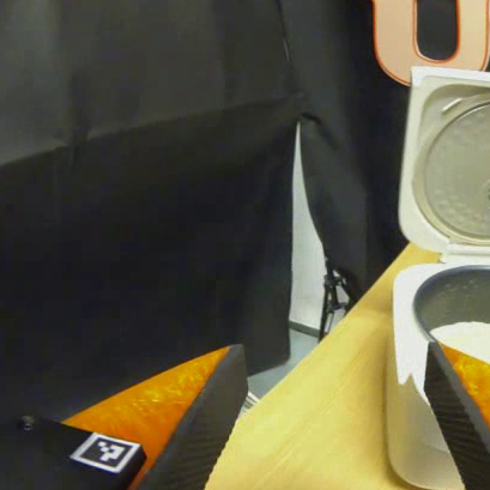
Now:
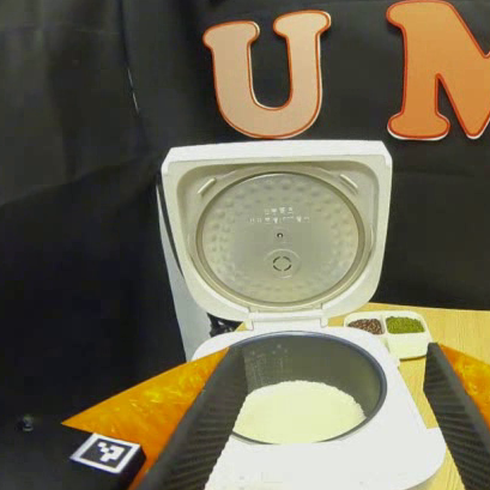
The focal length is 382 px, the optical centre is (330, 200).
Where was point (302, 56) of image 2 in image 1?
[472, 16]
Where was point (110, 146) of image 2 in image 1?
[263, 84]
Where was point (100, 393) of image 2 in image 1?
[205, 336]
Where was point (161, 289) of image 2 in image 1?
[283, 234]
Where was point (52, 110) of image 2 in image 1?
[212, 38]
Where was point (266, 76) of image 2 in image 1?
[432, 30]
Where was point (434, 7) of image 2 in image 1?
out of view
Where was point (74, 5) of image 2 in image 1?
out of view
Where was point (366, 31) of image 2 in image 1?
out of view
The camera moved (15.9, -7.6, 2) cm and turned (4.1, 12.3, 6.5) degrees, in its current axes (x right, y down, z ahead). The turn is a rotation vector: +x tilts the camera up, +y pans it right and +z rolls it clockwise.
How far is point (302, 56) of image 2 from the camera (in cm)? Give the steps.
In image 1: (472, 16)
Lens distortion: too large to triangulate
Estimated depth ≈ 75.8 cm
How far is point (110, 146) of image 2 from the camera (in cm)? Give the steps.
In image 1: (263, 84)
Lens distortion: too large to triangulate
Estimated depth ≈ 81.1 cm
